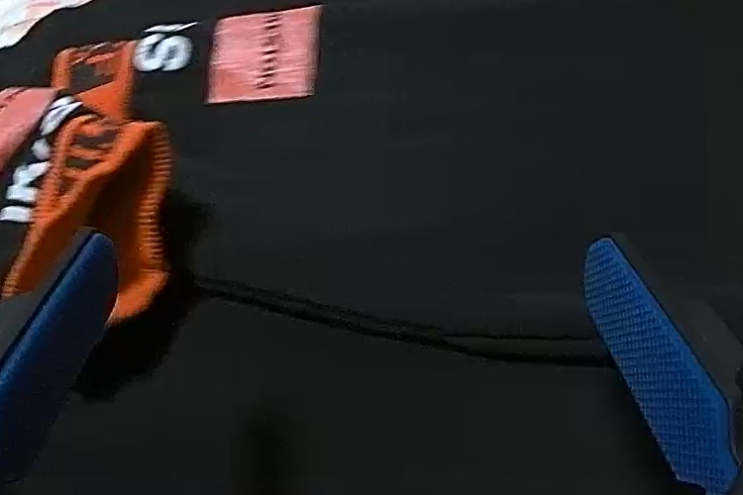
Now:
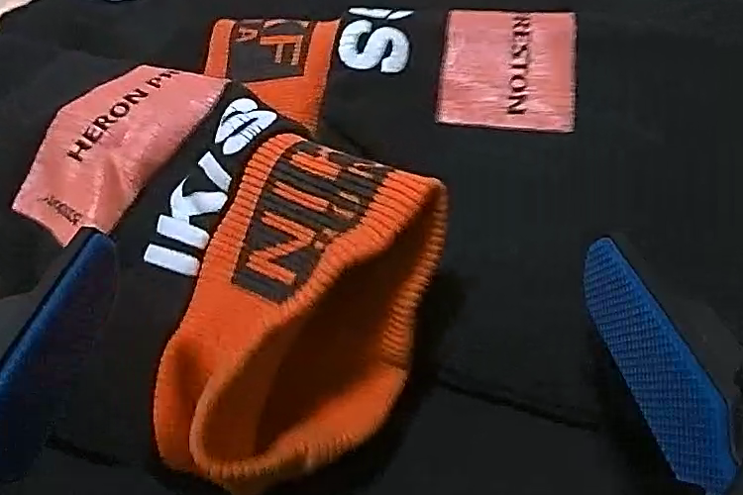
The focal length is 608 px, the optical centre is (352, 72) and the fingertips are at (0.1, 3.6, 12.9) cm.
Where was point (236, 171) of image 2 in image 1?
[52, 145]
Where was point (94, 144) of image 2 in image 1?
out of view
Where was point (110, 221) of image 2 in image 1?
out of view
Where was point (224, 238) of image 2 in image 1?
[46, 191]
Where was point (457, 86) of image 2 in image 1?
[222, 74]
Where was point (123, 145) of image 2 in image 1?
out of view
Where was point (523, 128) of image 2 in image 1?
[270, 97]
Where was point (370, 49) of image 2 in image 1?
[157, 54]
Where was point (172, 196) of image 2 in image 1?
[17, 171]
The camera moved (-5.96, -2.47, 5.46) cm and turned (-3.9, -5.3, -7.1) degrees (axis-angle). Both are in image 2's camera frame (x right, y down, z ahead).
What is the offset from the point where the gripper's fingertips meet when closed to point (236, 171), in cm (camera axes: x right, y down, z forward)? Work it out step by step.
Same point in image 1: (52, 145)
Lens distortion: too large to triangulate
Depth ~ 14.9 cm
Right of the camera = (x - centre x) * depth / focal length = (236 - 352) * 14.9 / 608 = -2.8 cm
Down from the camera = (y - centre y) * depth / focal length = (171 - 72) * 14.9 / 608 = 2.4 cm
Offset = (right, down, depth) - fingertips = (-2.8, 2.4, 14.9) - (0.1, 3.6, 12.9) = (-2.9, -1.2, 2.0) cm
Is that point where the fingertips would close? no
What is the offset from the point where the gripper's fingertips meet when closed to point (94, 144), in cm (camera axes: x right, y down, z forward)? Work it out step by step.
Same point in image 1: out of view, so can't triangulate
Depth ~ 16.4 cm
Right of the camera ~ -7.5 cm
Down from the camera ~ 2.1 cm
Offset = (right, down, depth) - fingertips = (-7.5, 2.1, 16.4) - (0.1, 3.6, 12.9) = (-7.6, -1.5, 3.5) cm
Is that point where the fingertips would close? no
